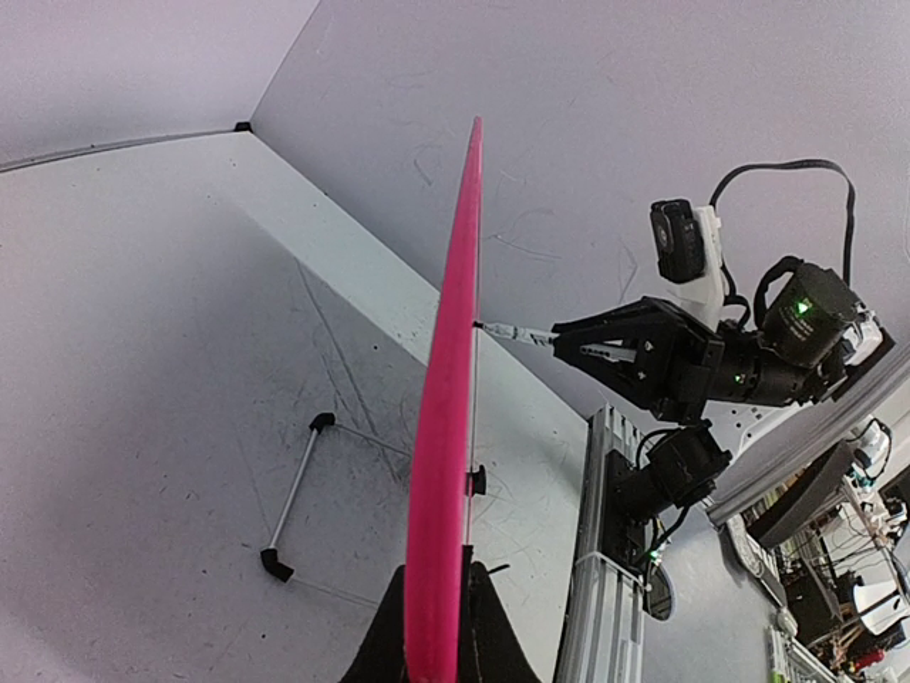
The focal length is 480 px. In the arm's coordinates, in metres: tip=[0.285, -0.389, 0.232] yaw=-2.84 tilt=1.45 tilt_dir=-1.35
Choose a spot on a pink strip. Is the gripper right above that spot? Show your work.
Pink strip: pixel (441, 451)
Going straight down, the gripper lands: below the picture
Error right in the picture ~ -0.027 m
Error up in the picture ~ -0.007 m, after correcting for the viewing angle (in raw pixels, the point is above the landing spot)
Picture right, in the arm's axes = (cos(yaw), sin(yaw)) = (cos(-2.84), sin(-2.84)) = (-0.955, -0.297)
Picture up, in the arm's axes = (-sin(yaw), cos(yaw)) = (0.297, -0.955)
Move = error right * picture right + error up * picture up = -0.027 * (-0.955, -0.297) + (-0.007) * (0.297, -0.955) = (0.024, 0.015) m
Target = tip + move = (0.285, -0.389) + (0.024, 0.015) = (0.309, -0.374) m
Length of the move = sqrt(0.024**2 + 0.015**2) = 0.028 m
Lined up (within 0.02 m)? 0.028 >= 0.02, so no
